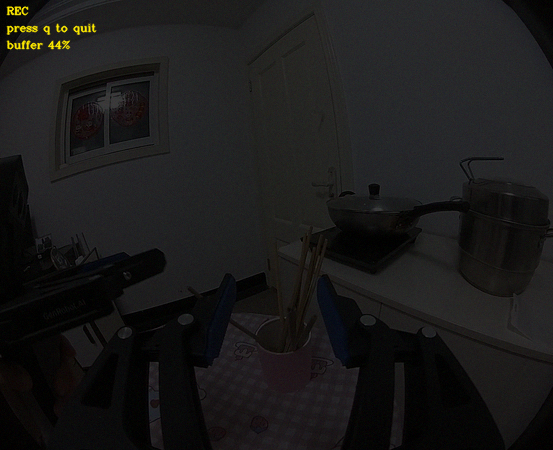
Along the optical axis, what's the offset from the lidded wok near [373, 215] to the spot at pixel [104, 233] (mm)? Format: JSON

{"result_mm": 687}

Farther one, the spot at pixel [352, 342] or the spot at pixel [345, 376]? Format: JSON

{"result": "spot at pixel [345, 376]"}

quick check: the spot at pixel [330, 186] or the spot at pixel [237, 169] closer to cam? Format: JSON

{"result": "spot at pixel [330, 186]"}

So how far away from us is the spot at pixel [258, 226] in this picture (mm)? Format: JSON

{"result_mm": 1857}

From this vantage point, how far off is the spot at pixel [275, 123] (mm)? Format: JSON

{"result_mm": 1354}

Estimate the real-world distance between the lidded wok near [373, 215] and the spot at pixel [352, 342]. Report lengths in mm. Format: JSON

{"result_mm": 495}

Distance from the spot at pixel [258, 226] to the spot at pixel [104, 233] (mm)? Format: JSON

{"result_mm": 1286}

